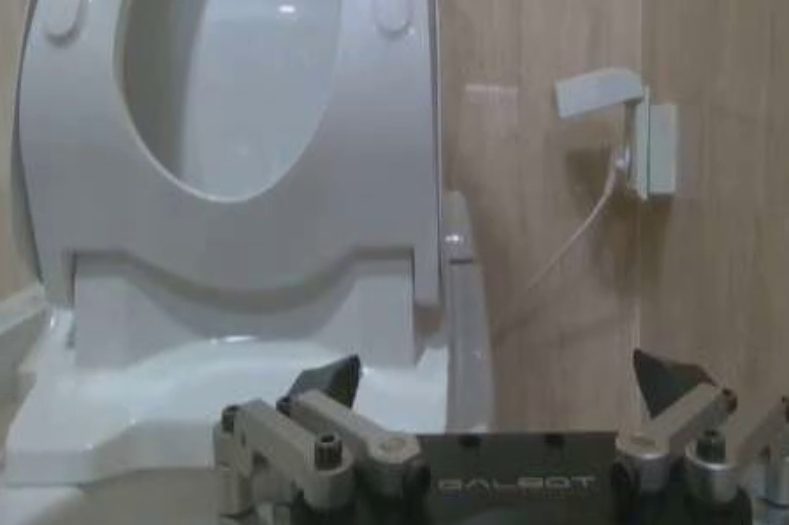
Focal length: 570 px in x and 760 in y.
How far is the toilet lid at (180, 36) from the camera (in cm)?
50.1
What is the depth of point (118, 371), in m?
0.52
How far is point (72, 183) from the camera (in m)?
0.49
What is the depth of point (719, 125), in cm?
59.1
